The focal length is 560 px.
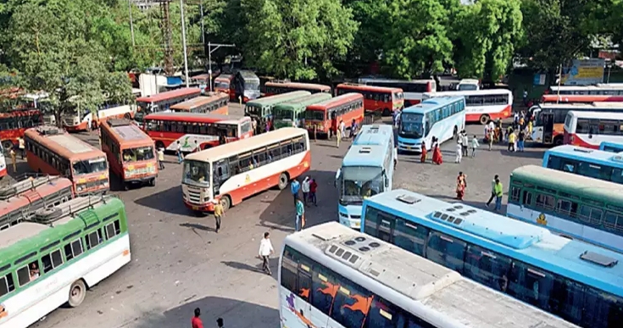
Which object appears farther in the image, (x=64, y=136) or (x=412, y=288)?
(x=64, y=136)

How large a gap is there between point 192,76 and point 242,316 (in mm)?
45163

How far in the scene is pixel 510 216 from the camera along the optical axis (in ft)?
57.5

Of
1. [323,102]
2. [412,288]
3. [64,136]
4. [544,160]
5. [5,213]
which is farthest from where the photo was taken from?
[323,102]

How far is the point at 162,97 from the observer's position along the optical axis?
3738cm

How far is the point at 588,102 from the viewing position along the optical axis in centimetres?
3309

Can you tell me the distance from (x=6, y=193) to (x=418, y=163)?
1796 cm

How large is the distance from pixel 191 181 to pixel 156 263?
13.6 ft

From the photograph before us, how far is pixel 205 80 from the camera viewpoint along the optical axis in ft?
172

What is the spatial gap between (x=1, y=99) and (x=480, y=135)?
1088 inches

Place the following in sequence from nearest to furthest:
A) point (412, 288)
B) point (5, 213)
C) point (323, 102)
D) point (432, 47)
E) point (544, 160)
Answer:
1. point (412, 288)
2. point (5, 213)
3. point (544, 160)
4. point (323, 102)
5. point (432, 47)

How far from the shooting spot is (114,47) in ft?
163

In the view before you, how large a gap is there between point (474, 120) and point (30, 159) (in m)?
26.3

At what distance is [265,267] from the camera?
1538 centimetres

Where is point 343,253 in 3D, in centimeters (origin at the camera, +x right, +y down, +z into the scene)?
(58, 161, 999)

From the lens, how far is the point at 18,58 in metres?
31.9

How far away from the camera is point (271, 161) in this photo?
73.6 feet

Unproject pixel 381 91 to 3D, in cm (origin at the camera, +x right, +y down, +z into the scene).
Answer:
(500, -513, 3991)

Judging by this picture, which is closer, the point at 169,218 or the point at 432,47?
the point at 169,218

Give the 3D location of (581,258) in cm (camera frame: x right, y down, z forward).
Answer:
(496, 173, 1042)

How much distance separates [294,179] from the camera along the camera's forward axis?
24282mm

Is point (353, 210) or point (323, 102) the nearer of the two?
point (353, 210)

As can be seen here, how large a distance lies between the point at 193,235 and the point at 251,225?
2.04m
